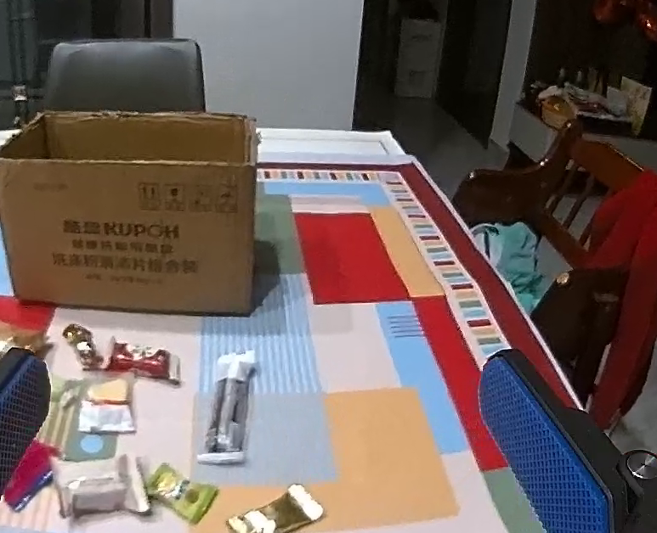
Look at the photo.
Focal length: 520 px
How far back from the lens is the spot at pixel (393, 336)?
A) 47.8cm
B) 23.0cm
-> A) 47.8cm
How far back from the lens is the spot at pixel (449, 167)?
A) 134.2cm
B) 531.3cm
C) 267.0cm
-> C) 267.0cm
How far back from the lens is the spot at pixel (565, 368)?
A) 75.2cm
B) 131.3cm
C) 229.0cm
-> A) 75.2cm
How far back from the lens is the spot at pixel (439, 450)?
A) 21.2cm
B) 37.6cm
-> B) 37.6cm
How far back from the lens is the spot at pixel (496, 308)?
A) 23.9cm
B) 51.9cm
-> B) 51.9cm
